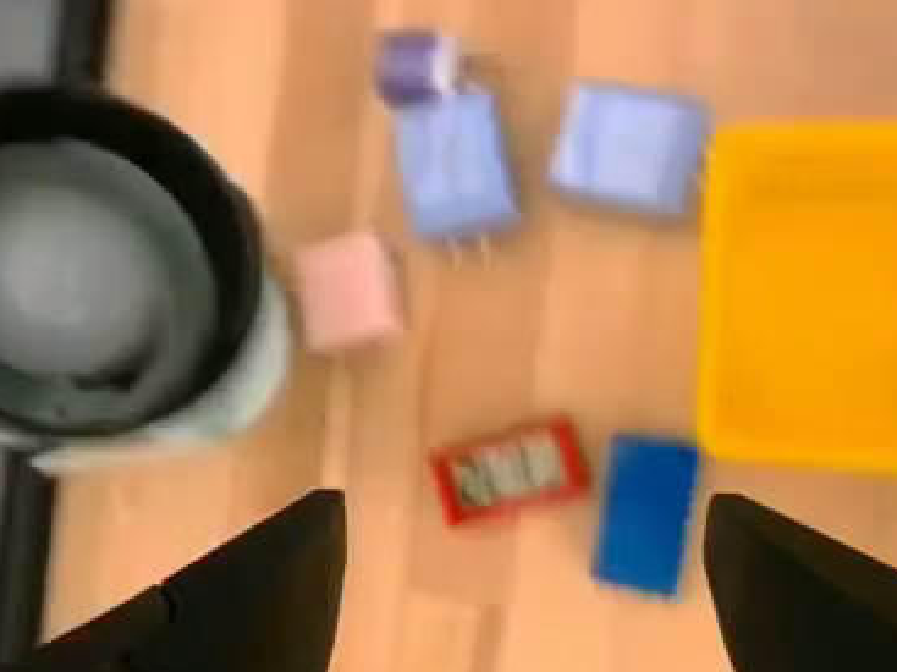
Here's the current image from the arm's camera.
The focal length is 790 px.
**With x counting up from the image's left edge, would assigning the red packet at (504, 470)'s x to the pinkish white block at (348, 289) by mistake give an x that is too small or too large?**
too large

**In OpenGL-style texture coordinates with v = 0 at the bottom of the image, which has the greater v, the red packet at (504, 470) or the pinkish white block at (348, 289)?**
the pinkish white block

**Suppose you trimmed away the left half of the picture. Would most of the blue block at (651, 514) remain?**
yes

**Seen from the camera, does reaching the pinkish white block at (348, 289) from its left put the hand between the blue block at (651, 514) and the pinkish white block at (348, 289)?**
no

